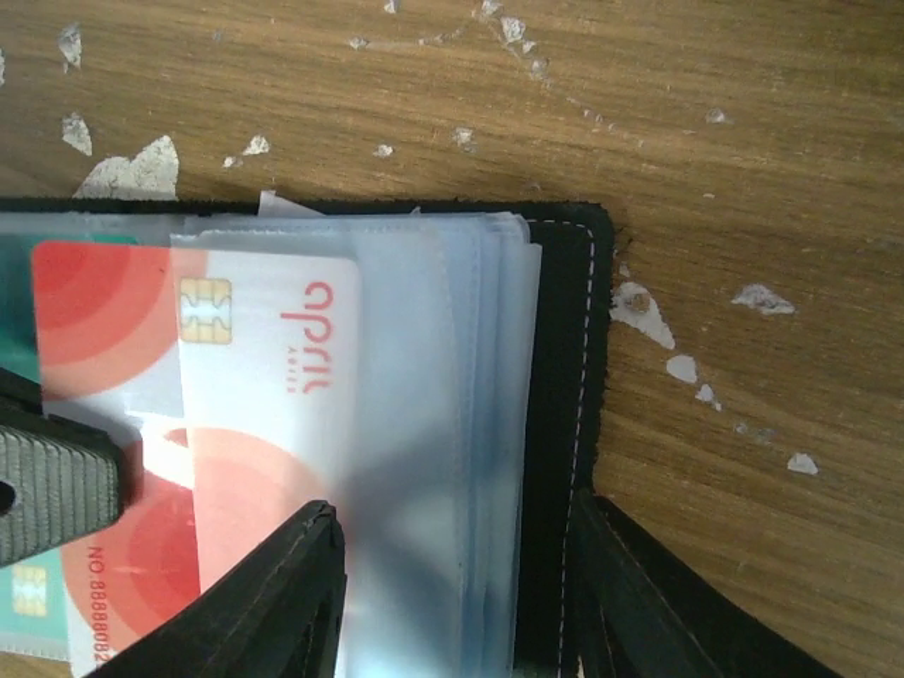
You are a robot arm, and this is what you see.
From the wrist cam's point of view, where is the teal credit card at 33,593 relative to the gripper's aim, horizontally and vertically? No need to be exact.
left 8 cm and down 2 cm
